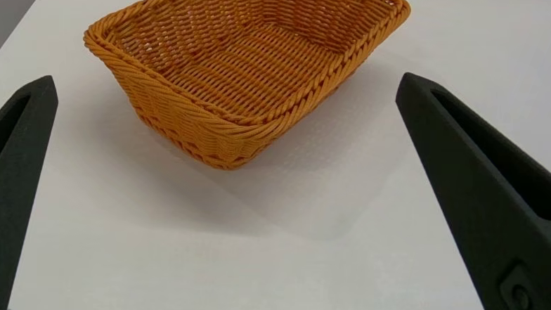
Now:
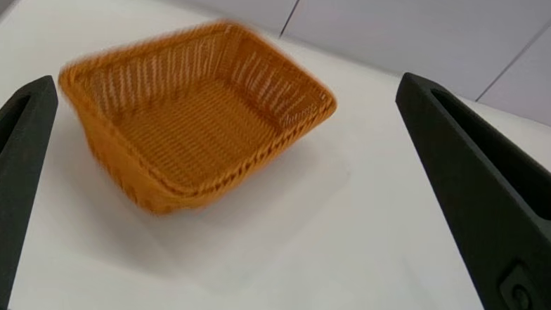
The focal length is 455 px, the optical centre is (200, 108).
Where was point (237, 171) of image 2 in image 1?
[310, 89]
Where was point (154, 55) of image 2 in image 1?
[187, 1]
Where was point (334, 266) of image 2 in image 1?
hidden
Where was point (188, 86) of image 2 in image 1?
[233, 34]
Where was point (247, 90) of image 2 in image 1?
[300, 24]
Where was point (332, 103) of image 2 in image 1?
[404, 6]
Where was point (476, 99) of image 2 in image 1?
out of view
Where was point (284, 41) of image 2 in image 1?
out of view
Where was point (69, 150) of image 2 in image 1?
[116, 120]
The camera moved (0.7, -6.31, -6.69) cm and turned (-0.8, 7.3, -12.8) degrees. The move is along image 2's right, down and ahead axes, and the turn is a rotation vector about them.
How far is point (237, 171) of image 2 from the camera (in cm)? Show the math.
Match in image 1: (310, 89)
Lens distortion: small
With the camera's turn undone = (310, 89) rotated by (0.8, -7.3, 12.8) degrees = (253, 101)
Parallax in y = 101 - 171 = -70 px
Pixels from centre = 101 - 108 = -7 px
Depth = (focal length * move down - pixels from centre * move ahead) / parallax = (455 * (-6.31) - (-7) * (-6.69)) / (-70) = (-2871.05 - 46.83) / (-70) = -2917.88 / (-70) = 41.7 cm
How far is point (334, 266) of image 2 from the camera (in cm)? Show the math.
Match in image 1: hidden, so can't triangulate
Estimated depth ≈ 49.0 cm
